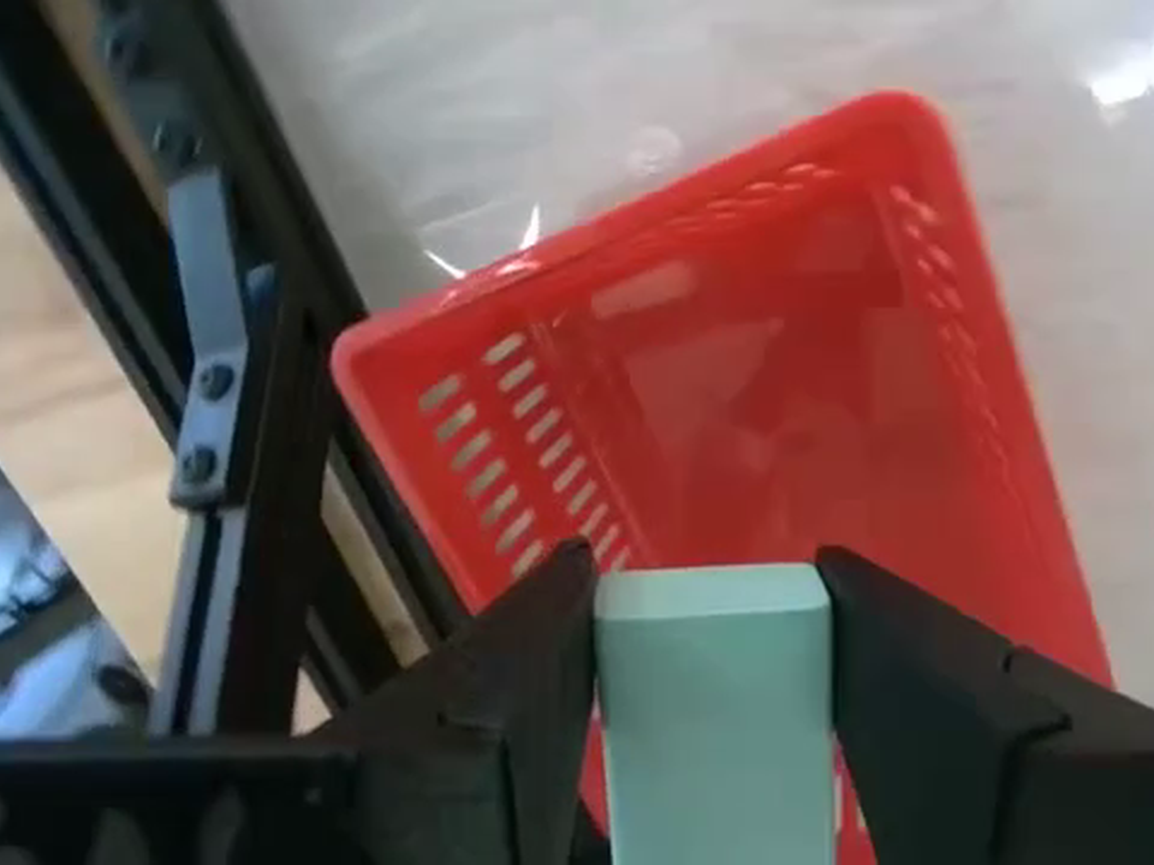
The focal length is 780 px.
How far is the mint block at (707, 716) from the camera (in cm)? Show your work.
Physical size ≈ 2.6 cm
Opposite edges: (603, 720), (829, 712)
Apparent size = √((829 - 603)² + (720 - 712)²) = 226 px
Distance = focal length · physical size / apparent size = 780 · 2.6 / 226 = 9.0 cm
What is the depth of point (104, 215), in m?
0.220
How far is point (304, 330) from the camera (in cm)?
19.9
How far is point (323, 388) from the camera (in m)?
0.202
